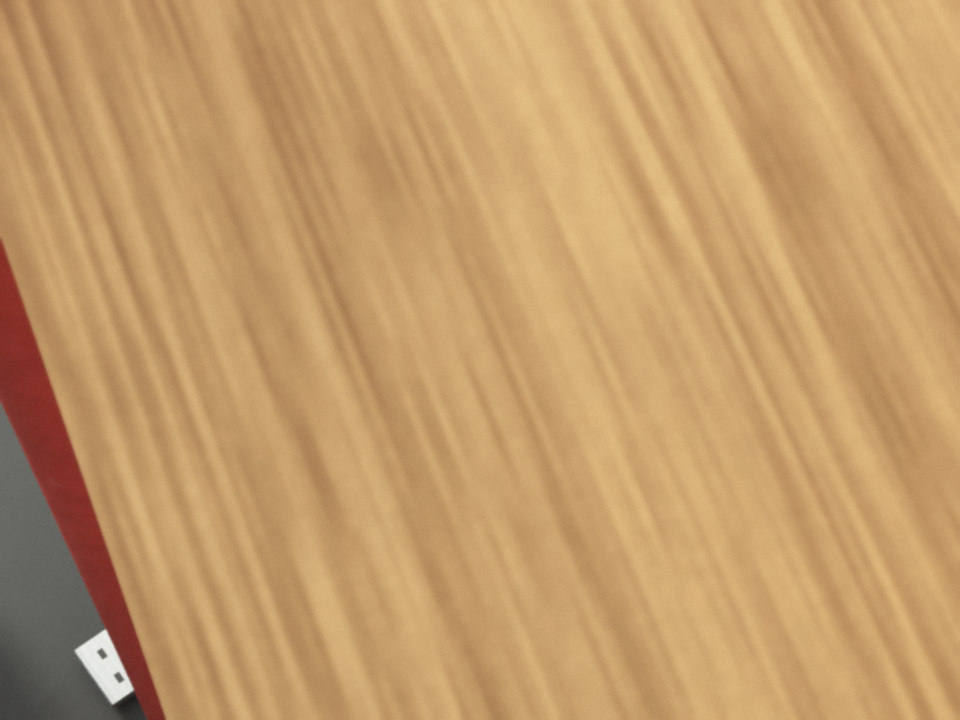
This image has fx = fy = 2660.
- farther item, point (123, 709) vs point (746, 174): point (123, 709)
- 3D dist point (466, 711) to point (746, 174): 6 cm
- depth at point (466, 711): 22 cm
- point (611, 576) z distance from camera: 23 cm
- depth of point (223, 203): 24 cm
- more distant of point (125, 697) / point (418, 287): point (125, 697)
